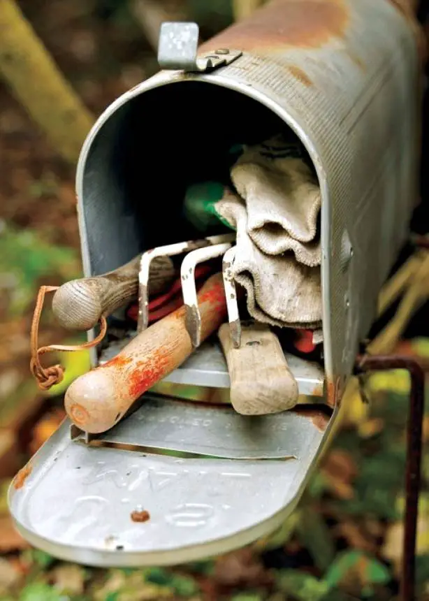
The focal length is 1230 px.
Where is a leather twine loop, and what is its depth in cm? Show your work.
Pixel: (56, 370)
Edge pixels: (48, 389), (56, 286)
Size in the image = sqrt((56 - 48)^2 + (389 - 286)^2) = 103 px
True size ≈ 6.7 cm
Distance from the camera = focal length * true size / size in the image = 1230 * 6.7 / 103 = 80.0 cm
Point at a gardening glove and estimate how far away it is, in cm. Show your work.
Pixel: (272, 275)
Edge pixels: (217, 201), (311, 328)
Size in the image = sqrt((311 - 217)^2 + (328 - 201)^2) = 158 px
True size ≈ 10.5 cm
Distance from the camera = focal length * true size / size in the image = 1230 * 10.5 / 158 = 81.7 cm
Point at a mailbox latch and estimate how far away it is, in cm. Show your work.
Pixel: (187, 50)
Edge pixels: (159, 40), (231, 62)
Size in the image = sqrt((231 - 159)^2 + (62 - 40)^2) = 75 px
True size ≈ 4.7 cm
Distance from the camera = focal length * true size / size in the image = 1230 * 4.7 / 75 = 77.1 cm
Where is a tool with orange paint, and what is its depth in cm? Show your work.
Pixel: (142, 364)
Edge pixels: (73, 421), (224, 294)
Size in the image = sqrt((224 - 73)^2 + (421 - 294)^2) = 197 px
True size ≈ 12.5 cm
Distance from the camera = focal length * true size / size in the image = 1230 * 12.5 / 197 = 78.0 cm
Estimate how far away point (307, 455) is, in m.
0.771
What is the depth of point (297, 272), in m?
0.826
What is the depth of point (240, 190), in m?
0.856
